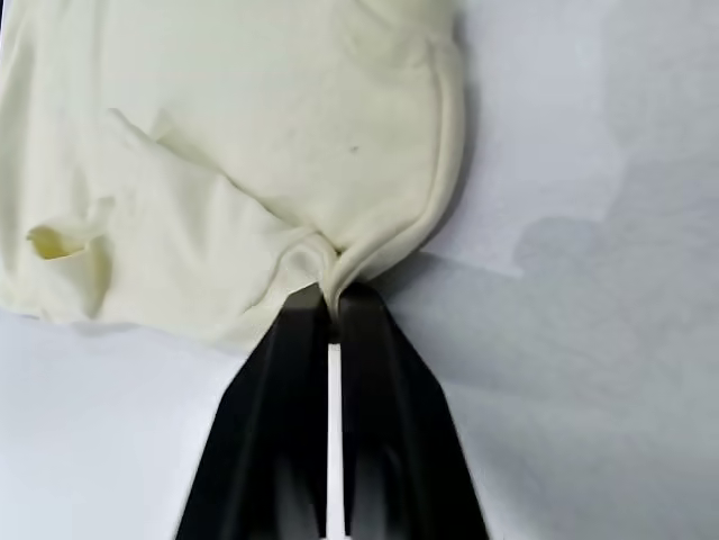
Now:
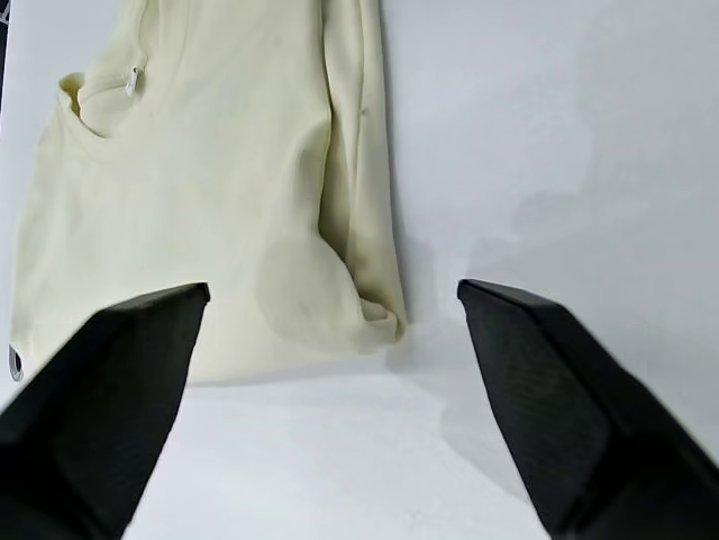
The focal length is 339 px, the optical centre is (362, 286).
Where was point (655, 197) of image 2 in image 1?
out of view
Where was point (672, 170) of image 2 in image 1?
out of view
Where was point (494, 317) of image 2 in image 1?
on the gripper
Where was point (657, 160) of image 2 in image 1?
out of view
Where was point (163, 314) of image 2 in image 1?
on the gripper
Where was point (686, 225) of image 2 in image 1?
out of view
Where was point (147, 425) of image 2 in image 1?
on the gripper
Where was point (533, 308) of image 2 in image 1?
on the gripper
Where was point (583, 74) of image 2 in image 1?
out of view
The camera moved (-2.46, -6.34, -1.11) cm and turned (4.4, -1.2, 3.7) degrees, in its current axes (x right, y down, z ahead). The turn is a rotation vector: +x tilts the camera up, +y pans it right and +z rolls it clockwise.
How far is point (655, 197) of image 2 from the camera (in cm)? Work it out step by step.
Same point in image 1: out of view, so can't triangulate
Depth by eye ≈ 9.0 cm
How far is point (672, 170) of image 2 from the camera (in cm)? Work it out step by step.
Same point in image 1: out of view, so can't triangulate
Depth by eye ≈ 8.8 cm
